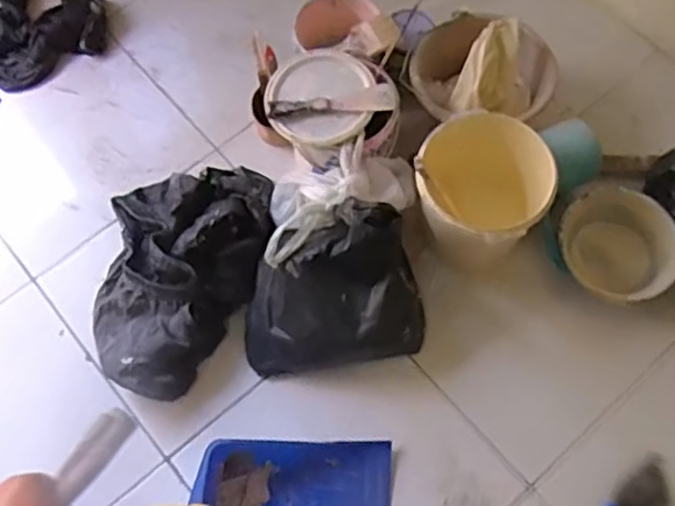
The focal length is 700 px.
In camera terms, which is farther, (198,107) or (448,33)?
(198,107)

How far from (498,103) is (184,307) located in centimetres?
62.3

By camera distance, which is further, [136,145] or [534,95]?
[136,145]

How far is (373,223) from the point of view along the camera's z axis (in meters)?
1.021

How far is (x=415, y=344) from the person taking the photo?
1143 millimetres

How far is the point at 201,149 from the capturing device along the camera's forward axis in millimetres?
1333

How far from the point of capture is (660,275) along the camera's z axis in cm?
114.0

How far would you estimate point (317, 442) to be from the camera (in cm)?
108.5

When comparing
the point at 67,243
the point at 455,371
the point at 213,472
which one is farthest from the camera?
the point at 67,243

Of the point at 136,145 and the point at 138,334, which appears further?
the point at 136,145

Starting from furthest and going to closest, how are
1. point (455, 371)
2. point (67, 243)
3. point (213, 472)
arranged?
point (67, 243), point (455, 371), point (213, 472)

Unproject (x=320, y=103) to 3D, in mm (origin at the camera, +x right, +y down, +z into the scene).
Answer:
(-27, -234, 1100)

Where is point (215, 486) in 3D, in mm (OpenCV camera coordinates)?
(-182, 347, 1045)

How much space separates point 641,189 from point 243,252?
2.229 ft

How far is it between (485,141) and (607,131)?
37.7 cm

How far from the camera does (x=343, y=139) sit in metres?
1.090

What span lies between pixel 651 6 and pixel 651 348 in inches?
32.99

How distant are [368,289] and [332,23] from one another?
487 mm

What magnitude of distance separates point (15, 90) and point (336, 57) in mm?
657

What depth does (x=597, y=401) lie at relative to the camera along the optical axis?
3.619 ft

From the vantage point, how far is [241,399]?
3.715 ft

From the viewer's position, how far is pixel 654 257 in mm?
1151

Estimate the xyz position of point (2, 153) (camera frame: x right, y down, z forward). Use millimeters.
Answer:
(-624, -186, 1313)
